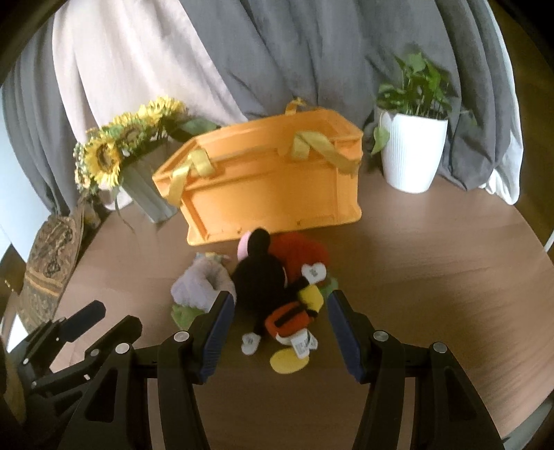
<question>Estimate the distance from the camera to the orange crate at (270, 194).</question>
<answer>approximately 0.286 m</answer>
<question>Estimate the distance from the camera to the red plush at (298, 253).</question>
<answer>approximately 0.230 m</answer>
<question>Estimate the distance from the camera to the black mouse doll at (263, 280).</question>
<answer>approximately 0.216 m</answer>
